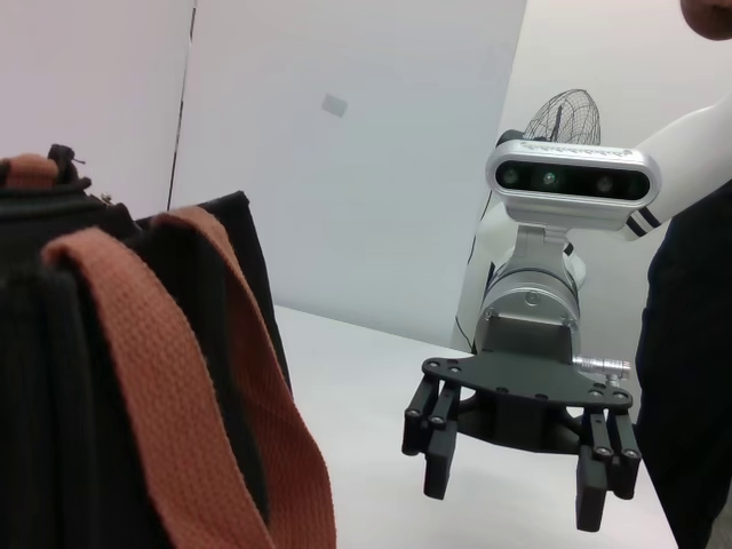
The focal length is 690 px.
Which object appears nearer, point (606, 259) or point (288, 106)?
point (288, 106)

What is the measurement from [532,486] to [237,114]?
58.1cm

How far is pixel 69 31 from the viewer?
0.673 metres

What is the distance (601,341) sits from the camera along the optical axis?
2111mm

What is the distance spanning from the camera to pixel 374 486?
0.501 metres

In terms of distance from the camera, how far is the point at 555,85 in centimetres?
205.6

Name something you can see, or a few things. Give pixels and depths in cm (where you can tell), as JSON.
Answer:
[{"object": "bag", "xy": [219, 297]}, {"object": "fan", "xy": [563, 118], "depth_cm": 207.3}]

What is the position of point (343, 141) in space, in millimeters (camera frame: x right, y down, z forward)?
(-18, -170, 869)

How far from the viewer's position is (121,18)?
0.744 m

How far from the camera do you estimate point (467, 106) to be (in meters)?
0.829

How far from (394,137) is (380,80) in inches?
2.73

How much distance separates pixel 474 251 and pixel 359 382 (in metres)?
0.302

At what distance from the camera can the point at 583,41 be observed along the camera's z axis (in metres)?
2.010

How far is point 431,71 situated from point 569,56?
4.482 ft

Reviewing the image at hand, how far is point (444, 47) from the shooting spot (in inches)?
32.26

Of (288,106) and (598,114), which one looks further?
(598,114)

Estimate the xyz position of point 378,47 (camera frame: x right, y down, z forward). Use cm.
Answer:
(2.3, -27.4, 83.4)

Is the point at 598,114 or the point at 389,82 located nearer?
the point at 389,82
